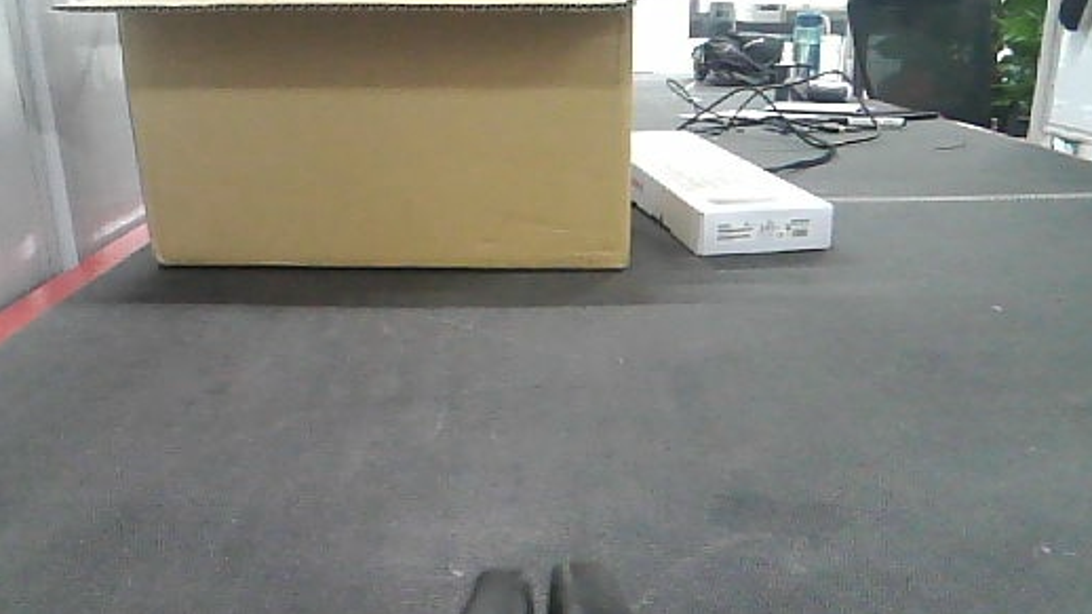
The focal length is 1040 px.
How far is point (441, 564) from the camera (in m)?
0.480
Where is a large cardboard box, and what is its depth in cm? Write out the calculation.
Pixel: (319, 127)
Edge pixels: (135, 130), (627, 130)
Span in the image = 627 - 135 = 492 px
Physical span ~ 43.6 cm
Depth = focal length * physical span / span in the image = 1040 * 43.6 / 492 = 92.2 cm
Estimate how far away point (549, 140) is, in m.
0.931
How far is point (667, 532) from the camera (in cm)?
50.7
